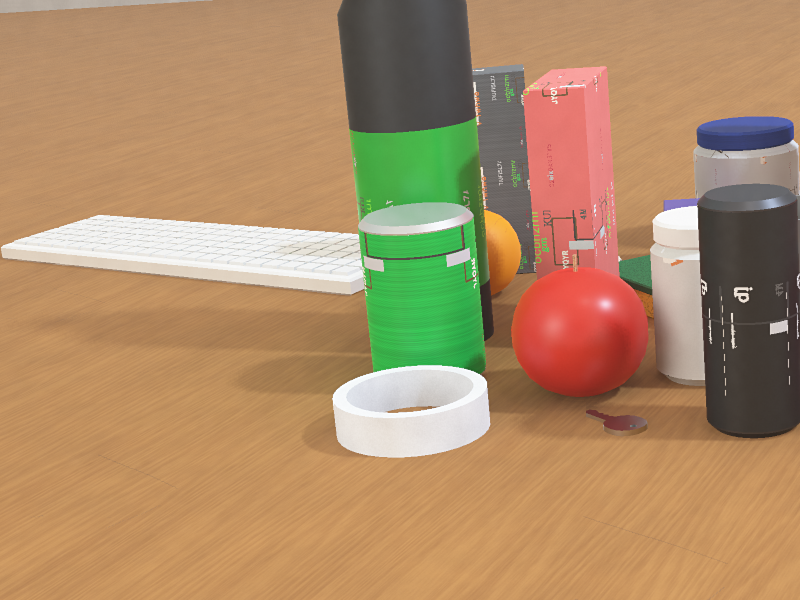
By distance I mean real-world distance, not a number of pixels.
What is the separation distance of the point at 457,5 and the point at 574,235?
0.559 ft

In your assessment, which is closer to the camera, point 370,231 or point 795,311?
point 795,311

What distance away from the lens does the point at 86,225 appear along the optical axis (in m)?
1.495

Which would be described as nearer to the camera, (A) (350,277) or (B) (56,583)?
(B) (56,583)

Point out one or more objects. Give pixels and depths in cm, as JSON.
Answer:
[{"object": "key", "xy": [619, 423], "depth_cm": 86.4}, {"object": "box", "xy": [571, 170], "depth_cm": 98.2}]

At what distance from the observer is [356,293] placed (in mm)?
1210

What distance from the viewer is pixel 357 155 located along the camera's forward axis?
1.023m

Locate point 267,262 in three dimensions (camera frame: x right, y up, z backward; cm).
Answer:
(-11.2, 3.2, -126.9)

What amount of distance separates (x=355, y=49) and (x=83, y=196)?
0.825m

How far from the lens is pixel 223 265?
128.7cm

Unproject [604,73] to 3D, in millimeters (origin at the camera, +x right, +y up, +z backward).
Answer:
(141, 157, -1040)

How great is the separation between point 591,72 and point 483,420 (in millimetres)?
283

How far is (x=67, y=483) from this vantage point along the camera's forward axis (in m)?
0.866

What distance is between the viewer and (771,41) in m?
2.510

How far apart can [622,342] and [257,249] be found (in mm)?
508

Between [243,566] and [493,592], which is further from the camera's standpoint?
[243,566]

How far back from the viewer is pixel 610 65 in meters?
2.414

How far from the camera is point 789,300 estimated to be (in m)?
0.811
